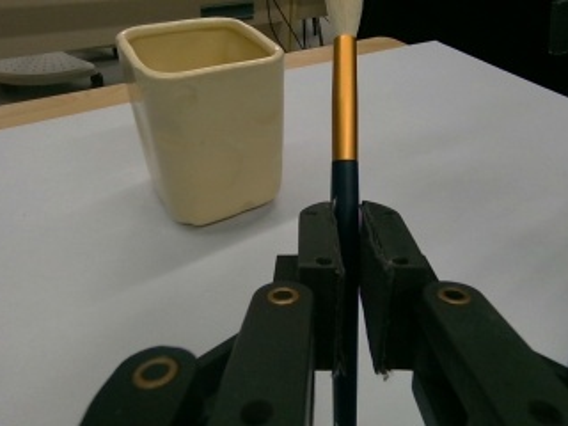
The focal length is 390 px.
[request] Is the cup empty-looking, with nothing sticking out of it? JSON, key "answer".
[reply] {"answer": "yes"}
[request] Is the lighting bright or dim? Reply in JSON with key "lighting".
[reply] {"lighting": "dim"}
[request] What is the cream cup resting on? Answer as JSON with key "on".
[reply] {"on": "white table surface"}
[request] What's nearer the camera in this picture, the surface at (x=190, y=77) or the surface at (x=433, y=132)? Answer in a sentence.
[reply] The surface at (x=190, y=77) is closer to the camera.
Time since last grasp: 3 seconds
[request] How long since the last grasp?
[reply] 3 seconds
